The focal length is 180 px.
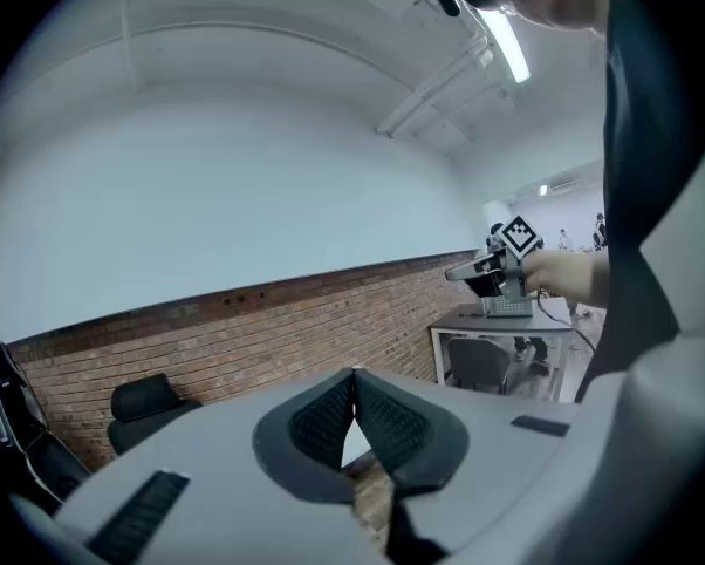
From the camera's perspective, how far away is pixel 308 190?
1.02 m

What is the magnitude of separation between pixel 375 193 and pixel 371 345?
119.2 centimetres

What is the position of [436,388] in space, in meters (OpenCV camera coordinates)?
(0.043, 0.053, 0.077)

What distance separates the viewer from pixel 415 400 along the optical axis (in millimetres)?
68

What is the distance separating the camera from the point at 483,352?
96.7cm

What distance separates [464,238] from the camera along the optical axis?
219.0cm

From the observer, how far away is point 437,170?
2086mm

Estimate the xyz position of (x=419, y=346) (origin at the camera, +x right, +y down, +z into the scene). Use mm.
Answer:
(654, 617, 1602)

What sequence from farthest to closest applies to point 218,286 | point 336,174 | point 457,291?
1. point 457,291
2. point 336,174
3. point 218,286

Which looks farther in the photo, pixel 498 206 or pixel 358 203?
pixel 498 206

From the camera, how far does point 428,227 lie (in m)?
1.69

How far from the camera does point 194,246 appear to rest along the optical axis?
2.150 ft

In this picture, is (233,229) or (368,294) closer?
(233,229)

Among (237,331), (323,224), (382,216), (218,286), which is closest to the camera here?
(218,286)

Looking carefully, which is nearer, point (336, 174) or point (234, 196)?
point (234, 196)

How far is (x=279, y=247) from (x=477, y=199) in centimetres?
311.8

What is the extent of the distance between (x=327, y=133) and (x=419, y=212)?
3.647ft

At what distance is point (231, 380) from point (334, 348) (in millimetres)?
654

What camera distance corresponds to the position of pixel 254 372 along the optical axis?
2.791 feet

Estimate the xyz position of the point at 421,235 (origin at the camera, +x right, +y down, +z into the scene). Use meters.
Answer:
(0.650, -0.451, 1.596)

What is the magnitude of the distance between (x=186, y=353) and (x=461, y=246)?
111.75 inches

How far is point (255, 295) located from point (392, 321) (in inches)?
41.59

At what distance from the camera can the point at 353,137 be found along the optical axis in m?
1.30
